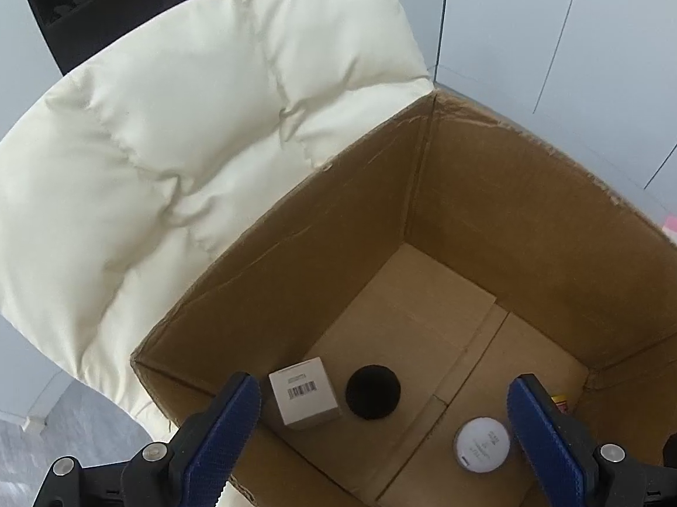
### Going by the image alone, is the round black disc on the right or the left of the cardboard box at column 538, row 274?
left

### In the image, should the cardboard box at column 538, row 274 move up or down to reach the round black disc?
down

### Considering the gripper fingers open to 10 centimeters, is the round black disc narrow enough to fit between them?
Yes

